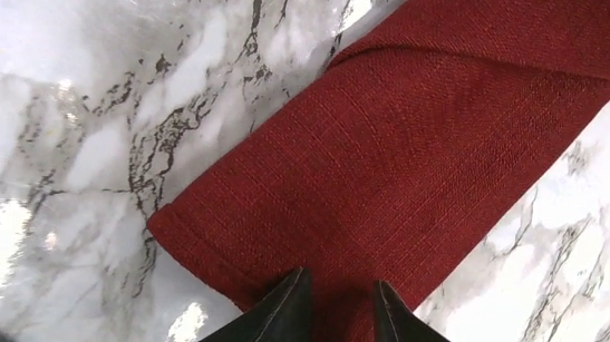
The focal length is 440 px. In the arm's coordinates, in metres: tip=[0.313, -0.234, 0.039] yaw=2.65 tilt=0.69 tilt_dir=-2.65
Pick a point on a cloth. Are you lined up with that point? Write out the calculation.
Cloth: at (390, 165)
Where the gripper would land, going straight down: (327, 279)
Offset right in the picture ≈ 0.025 m
Offset up in the picture ≈ 0.040 m
Picture right, in the arm's axes = (cos(yaw), sin(yaw)) = (cos(2.65), sin(2.65)) = (-0.882, 0.472)
Picture up, in the arm's axes = (-sin(yaw), cos(yaw)) = (-0.472, -0.882)
Move = offset right * picture right + offset up * picture up = 0.025 * (-0.882, 0.472) + 0.040 * (-0.472, -0.882) = (-0.041, -0.023) m
New position = tip + move = (0.313, -0.234) + (-0.041, -0.023) = (0.272, -0.257) m
Length of the move = sqrt((-0.041)^2 + (-0.023)^2) = 0.047 m
Lined up (within 0.02 m)? 0.047 >= 0.02, so no
